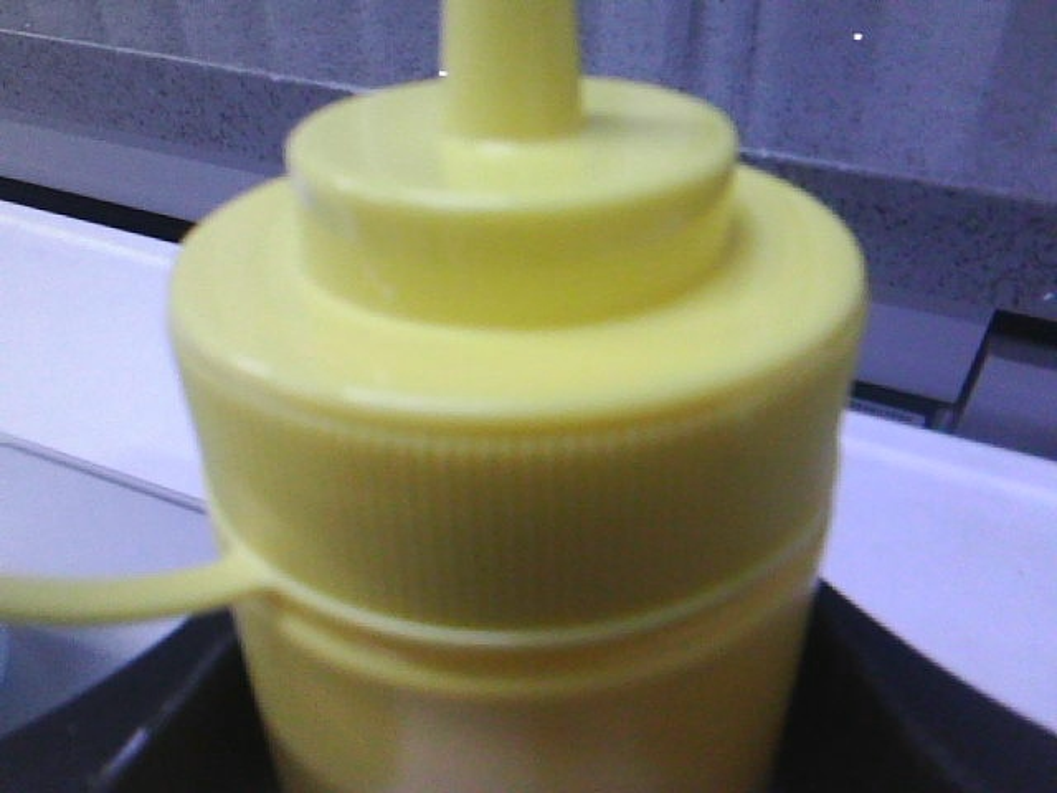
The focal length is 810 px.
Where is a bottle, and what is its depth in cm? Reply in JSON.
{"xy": [521, 412], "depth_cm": 5.2}
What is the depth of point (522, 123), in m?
0.064
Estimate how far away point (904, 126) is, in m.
0.290
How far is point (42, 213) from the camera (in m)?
0.441
